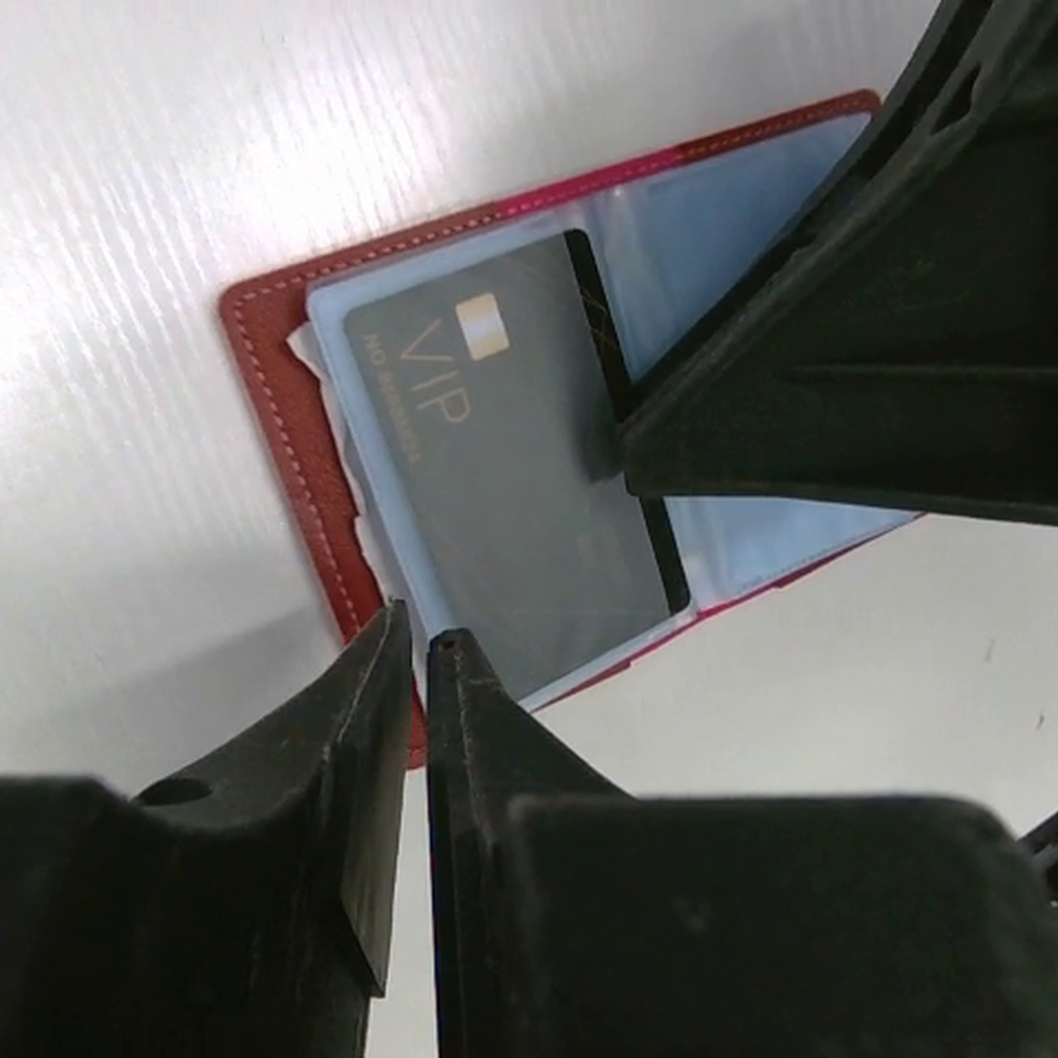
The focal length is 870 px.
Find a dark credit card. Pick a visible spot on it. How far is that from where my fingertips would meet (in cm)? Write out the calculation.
Where the fingertips would meet: pixel (416, 648), depth ≈ 14.9 cm
Dark credit card: pixel (494, 362), depth ≈ 17.0 cm
Forward = object depth - fingertip depth = 17.0 - 14.9 = 2.1 cm
Right of the fingertips ≈ 1.5 cm
Down from the fingertips ≈ -5.4 cm
Distance = √(forward² + right² + down²) = √(2.1² + 1.5² + (-5.4)²) = 6.0 cm
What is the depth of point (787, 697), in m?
0.222
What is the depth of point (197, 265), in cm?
15.5
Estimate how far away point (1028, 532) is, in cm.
24.6
